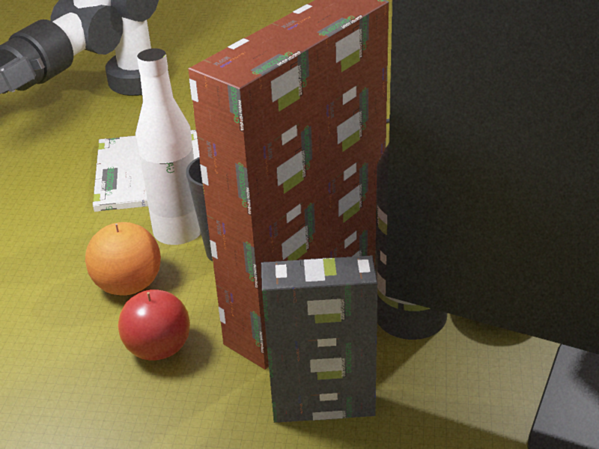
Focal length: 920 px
<question>For the bottle near (165, 153) and the box near (290, 150), how much farther from the camera is the first, in cm? Use a full sentence.</question>
<answer>The depth gap between the box near (290, 150) and the farther bottle near (165, 153) is 19.5cm.</answer>
<question>I need to know: is the surface at (91, 166) over 60cm from the camera?</question>
<answer>Yes</answer>
<question>Which sits further from the lens, the surface at (87, 301) or the surface at (375, 85)? Use a full sentence.</question>
<answer>Of the surface at (375, 85) and the surface at (87, 301), the one with the larger depth is the surface at (87, 301).</answer>
